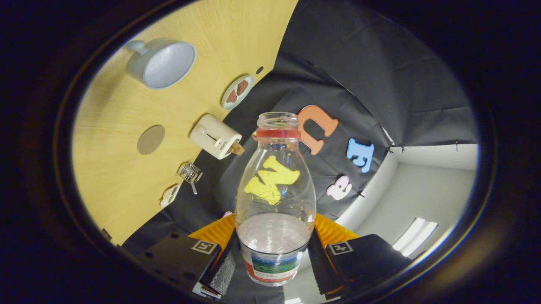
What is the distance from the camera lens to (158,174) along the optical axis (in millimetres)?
398

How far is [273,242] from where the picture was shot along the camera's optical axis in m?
0.08

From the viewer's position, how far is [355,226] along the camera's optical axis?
53.81 inches

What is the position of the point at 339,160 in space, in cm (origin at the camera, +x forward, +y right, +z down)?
(99.5, 53.7, 7.1)

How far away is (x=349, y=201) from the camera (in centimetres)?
112.3

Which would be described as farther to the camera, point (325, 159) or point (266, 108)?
point (325, 159)

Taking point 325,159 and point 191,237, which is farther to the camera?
point 325,159

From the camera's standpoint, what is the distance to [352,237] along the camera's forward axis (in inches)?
2.71

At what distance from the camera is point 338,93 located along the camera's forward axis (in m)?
0.86

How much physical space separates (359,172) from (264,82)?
1.14 meters

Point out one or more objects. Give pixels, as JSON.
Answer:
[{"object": "uncapped clear bottle", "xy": [275, 185]}]

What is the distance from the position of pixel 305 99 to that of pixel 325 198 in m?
0.90

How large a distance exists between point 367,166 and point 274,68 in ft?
4.00

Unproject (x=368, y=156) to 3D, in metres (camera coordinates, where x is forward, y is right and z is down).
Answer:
(1.048, 0.896, 0.038)

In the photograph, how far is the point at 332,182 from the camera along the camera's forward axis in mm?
1026

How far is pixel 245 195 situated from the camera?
0.09 metres

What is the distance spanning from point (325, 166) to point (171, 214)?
4.445 ft

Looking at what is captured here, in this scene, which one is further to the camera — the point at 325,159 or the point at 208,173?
the point at 325,159
